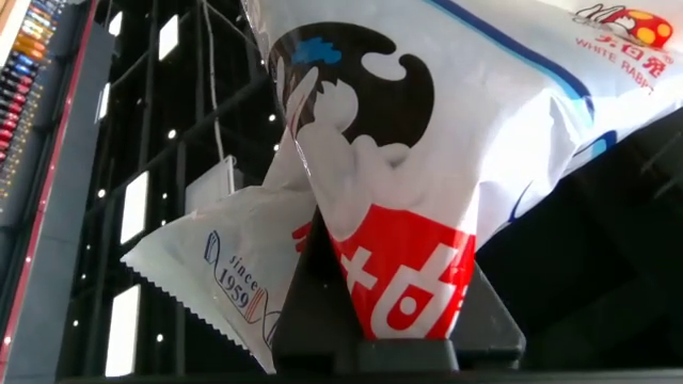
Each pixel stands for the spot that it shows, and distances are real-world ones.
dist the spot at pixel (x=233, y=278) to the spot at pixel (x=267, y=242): 0.018m
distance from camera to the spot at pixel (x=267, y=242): 0.113m
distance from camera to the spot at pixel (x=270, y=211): 0.115m
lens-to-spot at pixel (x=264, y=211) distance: 0.116m
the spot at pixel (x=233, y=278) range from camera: 0.116m
